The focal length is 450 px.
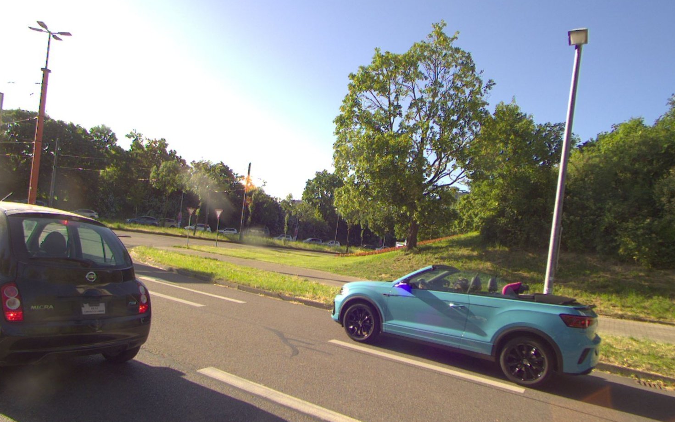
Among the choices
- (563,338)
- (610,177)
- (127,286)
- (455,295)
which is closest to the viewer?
(127,286)

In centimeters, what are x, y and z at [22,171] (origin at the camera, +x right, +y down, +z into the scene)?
(-4345, -533, 6014)

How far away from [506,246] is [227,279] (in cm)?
1440

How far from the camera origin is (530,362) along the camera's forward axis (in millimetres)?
6252

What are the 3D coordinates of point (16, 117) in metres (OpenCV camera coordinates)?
(-45.41, -12.74, 62.24)

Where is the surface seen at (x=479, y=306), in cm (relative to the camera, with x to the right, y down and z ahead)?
(208, 136, 674)

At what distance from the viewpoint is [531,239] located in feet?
69.5

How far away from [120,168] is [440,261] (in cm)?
6373

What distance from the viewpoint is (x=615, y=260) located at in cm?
1864

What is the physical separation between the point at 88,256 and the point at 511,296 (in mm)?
6506

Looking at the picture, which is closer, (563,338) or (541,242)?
(563,338)

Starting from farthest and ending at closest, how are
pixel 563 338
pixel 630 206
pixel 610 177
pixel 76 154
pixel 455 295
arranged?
pixel 76 154
pixel 610 177
pixel 630 206
pixel 455 295
pixel 563 338

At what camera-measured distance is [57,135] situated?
6381 cm

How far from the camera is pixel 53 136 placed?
6259 centimetres

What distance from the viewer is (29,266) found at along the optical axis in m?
3.62

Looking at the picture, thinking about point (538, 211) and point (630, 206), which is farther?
point (538, 211)

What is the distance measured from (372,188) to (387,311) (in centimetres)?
1341

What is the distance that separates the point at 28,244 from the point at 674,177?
908 inches

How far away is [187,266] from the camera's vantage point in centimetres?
1522

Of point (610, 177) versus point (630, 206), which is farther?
point (610, 177)

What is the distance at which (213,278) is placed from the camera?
13.5 meters

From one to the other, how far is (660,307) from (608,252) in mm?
4283

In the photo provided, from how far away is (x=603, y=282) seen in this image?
669 inches
